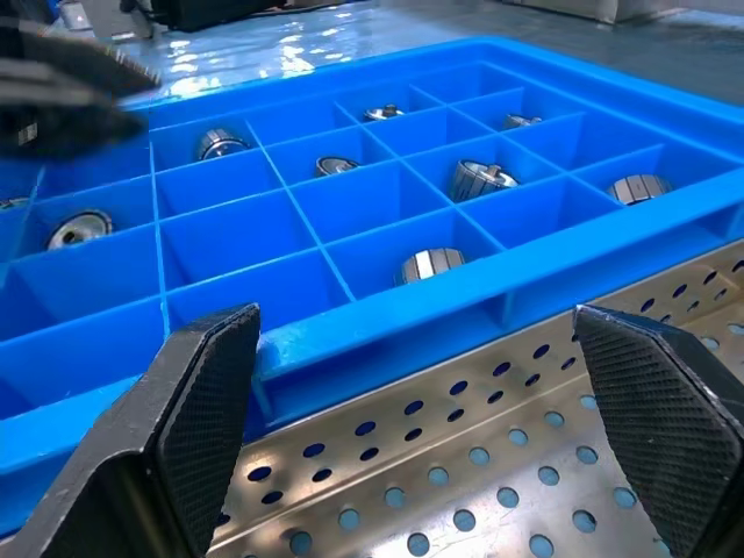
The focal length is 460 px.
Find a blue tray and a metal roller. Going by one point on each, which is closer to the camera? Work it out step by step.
Blue tray: pixel (234, 229), depth ≈ 19.5 cm
Metal roller: pixel (427, 264), depth ≈ 15.6 cm
Depths: 15.6 < 19.5
Answer: metal roller
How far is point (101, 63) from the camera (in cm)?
19.1
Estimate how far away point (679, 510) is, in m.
0.07
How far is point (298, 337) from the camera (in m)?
0.11
